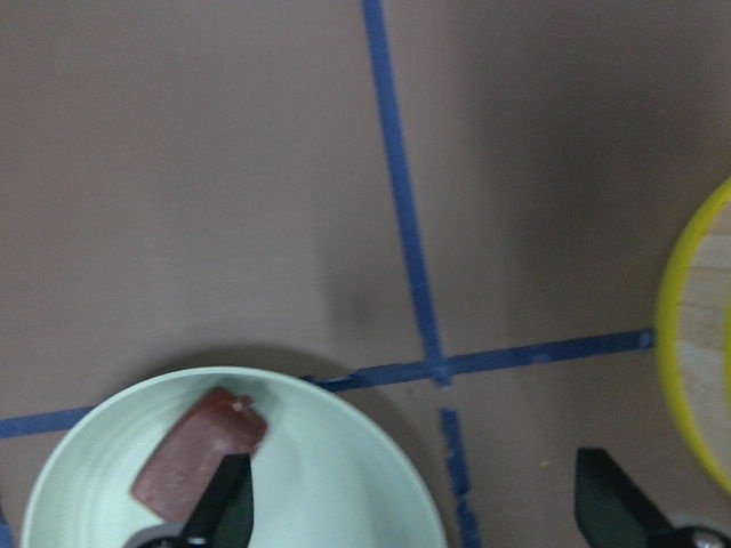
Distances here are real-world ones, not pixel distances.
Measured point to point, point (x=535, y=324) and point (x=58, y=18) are 0.281 metres apart.
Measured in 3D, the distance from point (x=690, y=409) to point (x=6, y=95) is 0.364 metres.
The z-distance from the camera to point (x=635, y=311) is 0.267 metres.
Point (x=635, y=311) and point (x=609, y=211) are 0.052 metres apart.
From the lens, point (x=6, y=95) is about 0.262 metres away.
